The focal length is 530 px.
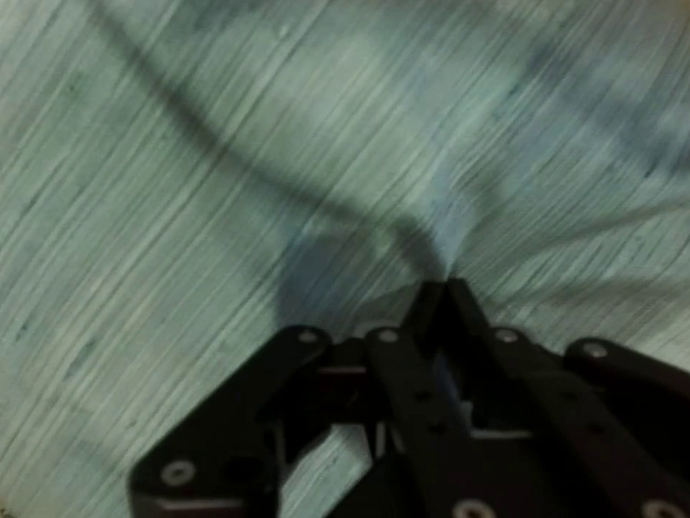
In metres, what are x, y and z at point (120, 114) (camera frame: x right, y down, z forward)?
(-0.063, -0.040, 0.147)

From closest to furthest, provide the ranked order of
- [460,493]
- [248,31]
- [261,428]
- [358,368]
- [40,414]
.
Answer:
[460,493], [261,428], [358,368], [248,31], [40,414]

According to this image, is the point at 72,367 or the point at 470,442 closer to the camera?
the point at 470,442

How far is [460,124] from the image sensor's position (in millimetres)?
147

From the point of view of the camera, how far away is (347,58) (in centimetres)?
14.1

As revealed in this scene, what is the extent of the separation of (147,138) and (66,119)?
0.074 feet

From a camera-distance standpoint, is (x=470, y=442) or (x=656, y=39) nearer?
(x=470, y=442)

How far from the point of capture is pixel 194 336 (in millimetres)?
158

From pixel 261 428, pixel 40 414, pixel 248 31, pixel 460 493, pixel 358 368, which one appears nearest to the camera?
pixel 460 493

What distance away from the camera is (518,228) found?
160mm

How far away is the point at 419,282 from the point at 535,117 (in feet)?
0.187

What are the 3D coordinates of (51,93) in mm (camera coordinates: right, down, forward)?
(-81, -45, 145)

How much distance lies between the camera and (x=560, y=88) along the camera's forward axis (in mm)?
150

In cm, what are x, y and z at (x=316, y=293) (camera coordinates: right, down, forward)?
(-0.9, 1.0, 15.8)

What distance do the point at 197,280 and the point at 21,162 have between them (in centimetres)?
5.9

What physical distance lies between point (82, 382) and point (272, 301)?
63 mm

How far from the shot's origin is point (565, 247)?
16.3 centimetres

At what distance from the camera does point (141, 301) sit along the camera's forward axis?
0.157 m

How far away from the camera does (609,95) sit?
153 mm

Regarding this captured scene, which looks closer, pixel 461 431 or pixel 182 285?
pixel 461 431

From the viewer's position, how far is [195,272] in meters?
0.156

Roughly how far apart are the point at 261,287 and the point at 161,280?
1.15 inches

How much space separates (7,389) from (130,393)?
3.9 centimetres
